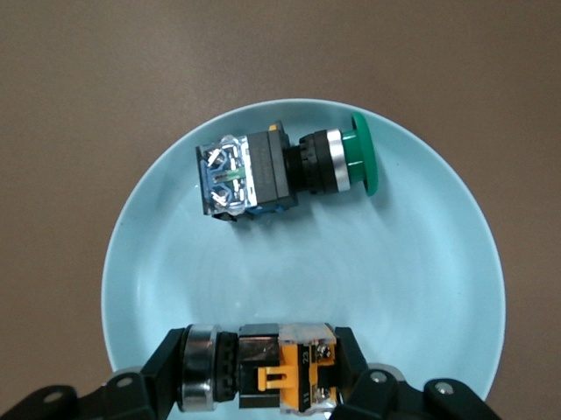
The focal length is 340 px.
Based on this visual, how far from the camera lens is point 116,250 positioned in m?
0.17

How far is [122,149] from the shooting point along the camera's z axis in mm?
191

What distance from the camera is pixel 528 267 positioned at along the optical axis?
0.523 feet

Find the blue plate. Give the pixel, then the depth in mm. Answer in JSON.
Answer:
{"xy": [421, 280], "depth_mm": 162}

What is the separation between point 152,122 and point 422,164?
14.6cm

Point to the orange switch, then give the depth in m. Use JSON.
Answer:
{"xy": [282, 374], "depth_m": 0.129}

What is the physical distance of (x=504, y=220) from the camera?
163 millimetres

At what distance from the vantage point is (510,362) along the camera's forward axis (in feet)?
0.51

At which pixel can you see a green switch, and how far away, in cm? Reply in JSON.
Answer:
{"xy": [285, 170], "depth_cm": 14.8}

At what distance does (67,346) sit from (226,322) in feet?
0.30

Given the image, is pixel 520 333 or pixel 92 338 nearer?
pixel 520 333

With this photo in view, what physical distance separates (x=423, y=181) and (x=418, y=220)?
0.062 feet

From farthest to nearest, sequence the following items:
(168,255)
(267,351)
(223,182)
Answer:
(168,255), (223,182), (267,351)

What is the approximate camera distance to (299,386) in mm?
127

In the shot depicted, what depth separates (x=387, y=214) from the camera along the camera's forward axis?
167mm

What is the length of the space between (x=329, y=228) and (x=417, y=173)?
5.0 cm

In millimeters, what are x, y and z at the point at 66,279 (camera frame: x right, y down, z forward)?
(-121, 37, 188)

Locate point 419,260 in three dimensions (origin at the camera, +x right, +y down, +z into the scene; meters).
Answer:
(0.066, 0.022, 0.163)

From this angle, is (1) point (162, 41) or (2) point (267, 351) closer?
(2) point (267, 351)

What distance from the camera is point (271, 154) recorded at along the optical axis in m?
0.15
